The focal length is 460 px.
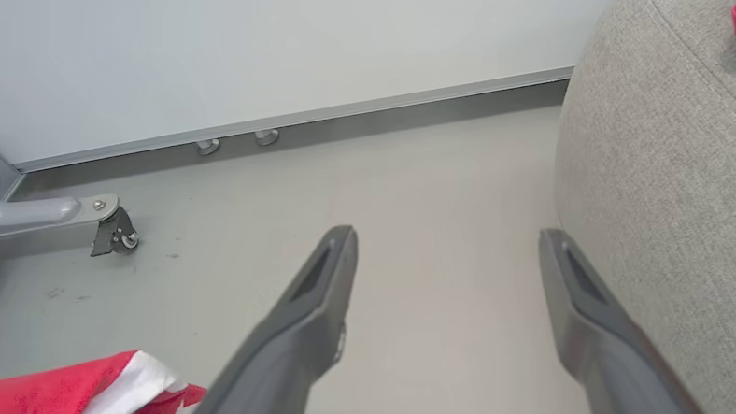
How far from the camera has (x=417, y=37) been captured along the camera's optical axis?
1.951 ft

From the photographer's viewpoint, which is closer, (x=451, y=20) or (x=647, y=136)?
(x=647, y=136)

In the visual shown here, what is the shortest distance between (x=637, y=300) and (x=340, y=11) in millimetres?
481

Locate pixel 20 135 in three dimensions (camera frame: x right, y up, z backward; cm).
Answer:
(-51.6, 10.6, -74.4)

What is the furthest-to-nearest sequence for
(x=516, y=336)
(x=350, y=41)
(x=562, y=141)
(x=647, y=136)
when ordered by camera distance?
(x=350, y=41) → (x=516, y=336) → (x=562, y=141) → (x=647, y=136)

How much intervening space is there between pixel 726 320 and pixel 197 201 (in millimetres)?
707

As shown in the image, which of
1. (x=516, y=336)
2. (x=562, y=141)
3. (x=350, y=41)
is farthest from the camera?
(x=350, y=41)

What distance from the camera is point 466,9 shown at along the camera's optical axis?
56.1cm

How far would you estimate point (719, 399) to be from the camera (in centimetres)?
17.2

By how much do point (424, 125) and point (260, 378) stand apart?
684mm

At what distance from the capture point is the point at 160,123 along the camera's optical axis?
718mm

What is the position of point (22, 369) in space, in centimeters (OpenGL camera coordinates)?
(-43.2, -20.5, -62.7)

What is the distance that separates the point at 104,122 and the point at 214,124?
158 mm

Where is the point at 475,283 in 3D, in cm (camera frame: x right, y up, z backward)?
(12.7, -9.0, -52.8)

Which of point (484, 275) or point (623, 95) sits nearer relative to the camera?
point (623, 95)

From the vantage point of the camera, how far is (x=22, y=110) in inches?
27.88

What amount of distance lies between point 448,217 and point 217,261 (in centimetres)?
32.1

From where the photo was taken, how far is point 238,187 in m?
0.747

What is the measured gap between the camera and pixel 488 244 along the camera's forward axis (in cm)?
55.6

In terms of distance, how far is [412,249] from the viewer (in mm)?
584

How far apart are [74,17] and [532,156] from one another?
24.03 inches

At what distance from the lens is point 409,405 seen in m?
0.463

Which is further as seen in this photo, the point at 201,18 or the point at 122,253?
the point at 122,253
